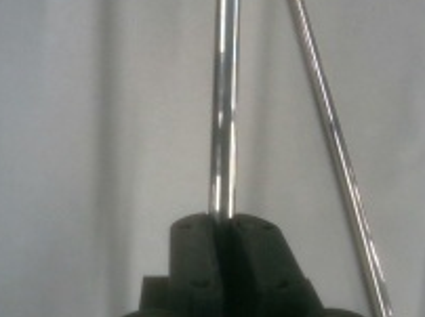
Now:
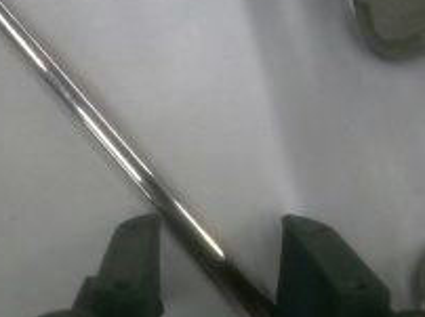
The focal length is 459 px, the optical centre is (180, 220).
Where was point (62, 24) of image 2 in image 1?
[351, 147]
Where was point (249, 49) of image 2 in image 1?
out of view
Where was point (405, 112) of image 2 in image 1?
out of view
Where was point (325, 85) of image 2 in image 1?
out of view
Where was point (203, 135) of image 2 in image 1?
[392, 235]
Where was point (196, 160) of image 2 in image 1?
[383, 247]
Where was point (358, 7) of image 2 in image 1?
out of view
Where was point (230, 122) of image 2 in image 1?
[407, 234]
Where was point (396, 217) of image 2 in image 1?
out of view
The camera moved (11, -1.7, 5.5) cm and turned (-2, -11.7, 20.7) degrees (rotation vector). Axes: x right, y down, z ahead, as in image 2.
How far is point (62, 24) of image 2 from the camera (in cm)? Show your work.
In image 1: (351, 147)
Lens distortion: small
Corrected for the turn = (351, 147) rotated by (2, 11.7, -20.7) degrees = (422, 43)
Shift in x = 422 - 62 = 360 px
Pixels from centre = 422 - 180 = 242 px
Depth = (focal length × move right - pixels from centre × move ahead) / shift = (459 × 11 - 242 × 5.5) / 360 = (5049 - 1331) / 360 = 3718 / 360 = 10.3 cm
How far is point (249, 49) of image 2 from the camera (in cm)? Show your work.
In image 1: out of view, so can't triangulate
Depth by eye ≈ 10.5 cm
